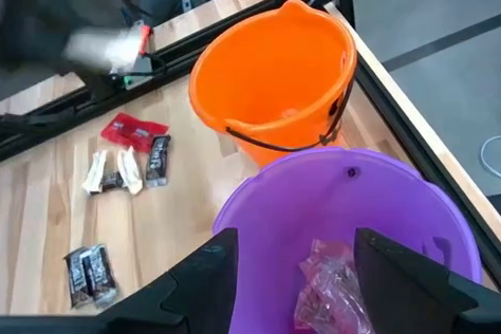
Input: Would a 0.34 m advance of the TCP along its approach vector fall short of the purple bucket at pixel [284, 211]? True or false?
Output: False.
